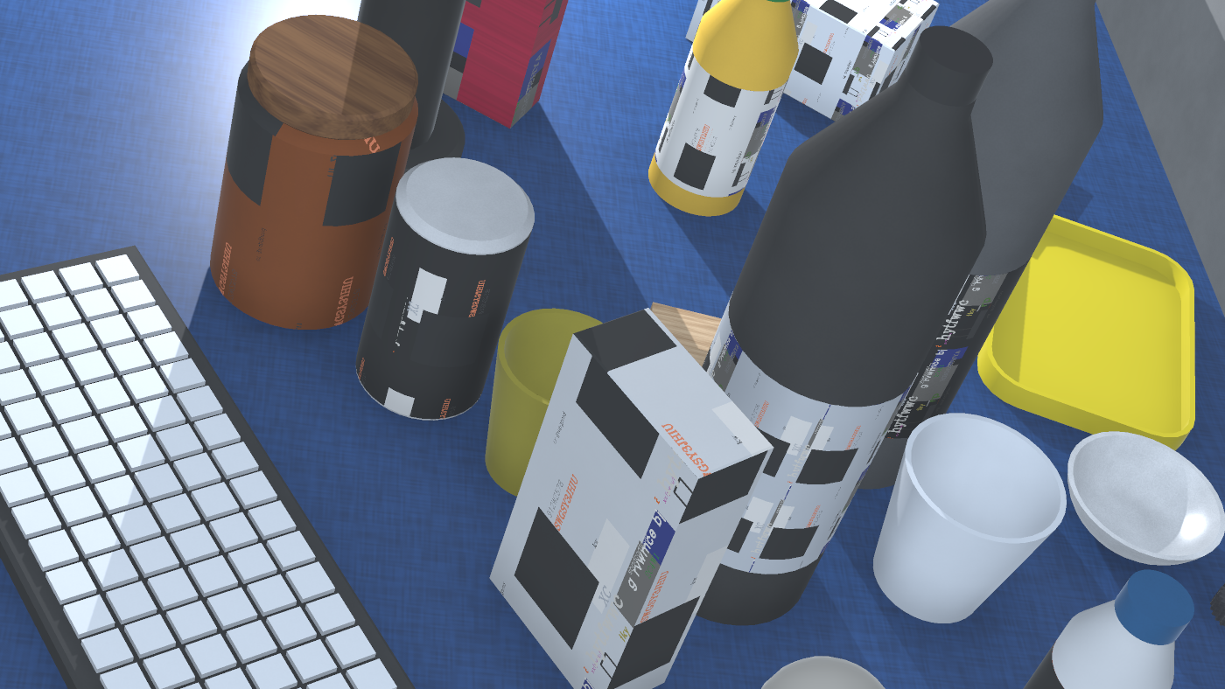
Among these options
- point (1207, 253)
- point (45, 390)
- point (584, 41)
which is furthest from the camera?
point (1207, 253)

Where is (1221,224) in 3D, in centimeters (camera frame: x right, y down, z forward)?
(50.7, -10.0, 163.5)

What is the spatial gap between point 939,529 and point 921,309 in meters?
0.158

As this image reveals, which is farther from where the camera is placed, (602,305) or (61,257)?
(602,305)

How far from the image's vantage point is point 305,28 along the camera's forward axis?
94.1 centimetres

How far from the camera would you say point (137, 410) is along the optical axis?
914mm

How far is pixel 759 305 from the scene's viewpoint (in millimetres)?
822

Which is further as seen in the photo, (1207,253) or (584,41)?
(1207,253)

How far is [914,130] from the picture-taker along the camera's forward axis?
2.500 ft

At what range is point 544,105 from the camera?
1.184 metres

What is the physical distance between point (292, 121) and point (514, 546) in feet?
0.724

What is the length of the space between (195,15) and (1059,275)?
0.541m

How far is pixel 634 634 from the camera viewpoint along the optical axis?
0.836 metres

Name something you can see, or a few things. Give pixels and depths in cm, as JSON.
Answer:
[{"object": "can", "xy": [443, 287], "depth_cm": 90.9}, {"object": "jar", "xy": [312, 170], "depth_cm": 91.7}]

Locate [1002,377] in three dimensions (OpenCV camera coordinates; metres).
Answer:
(0.217, 0.018, 1.093)

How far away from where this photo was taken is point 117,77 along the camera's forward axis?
1.101 metres

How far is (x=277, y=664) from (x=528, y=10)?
0.435m

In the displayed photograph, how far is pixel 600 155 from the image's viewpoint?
1.164 meters
